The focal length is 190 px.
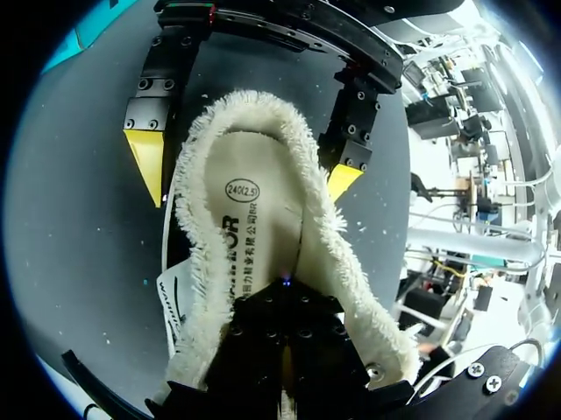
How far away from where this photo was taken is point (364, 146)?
88mm

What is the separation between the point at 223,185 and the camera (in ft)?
0.275

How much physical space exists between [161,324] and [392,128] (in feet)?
1.032

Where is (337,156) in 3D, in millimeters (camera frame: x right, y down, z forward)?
(26, -30, 88)

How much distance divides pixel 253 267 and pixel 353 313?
5.4 centimetres

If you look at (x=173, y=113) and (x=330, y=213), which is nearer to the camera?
(x=173, y=113)

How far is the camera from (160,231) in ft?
0.296

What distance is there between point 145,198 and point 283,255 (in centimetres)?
8.8

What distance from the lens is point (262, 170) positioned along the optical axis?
90 mm

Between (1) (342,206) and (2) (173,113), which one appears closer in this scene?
(2) (173,113)

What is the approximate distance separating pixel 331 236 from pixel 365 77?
3.19 inches

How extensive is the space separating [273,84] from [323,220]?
0.114 m

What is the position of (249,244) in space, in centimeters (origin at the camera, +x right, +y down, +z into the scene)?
(-1.8, 1.5, 9.2)

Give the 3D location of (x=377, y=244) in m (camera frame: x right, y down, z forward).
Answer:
(0.099, 0.032, 0.181)

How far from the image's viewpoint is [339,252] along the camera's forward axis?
77 millimetres

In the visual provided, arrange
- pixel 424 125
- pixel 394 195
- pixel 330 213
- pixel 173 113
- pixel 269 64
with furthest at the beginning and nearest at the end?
pixel 424 125 > pixel 394 195 > pixel 269 64 > pixel 330 213 > pixel 173 113

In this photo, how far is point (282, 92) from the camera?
12.2 cm

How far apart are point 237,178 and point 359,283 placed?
0.074 meters

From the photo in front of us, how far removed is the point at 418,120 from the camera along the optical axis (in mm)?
1365

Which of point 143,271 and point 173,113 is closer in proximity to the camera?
point 173,113

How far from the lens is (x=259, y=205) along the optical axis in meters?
0.090

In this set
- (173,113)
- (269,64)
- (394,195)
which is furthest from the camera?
(394,195)

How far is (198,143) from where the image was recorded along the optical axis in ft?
0.206
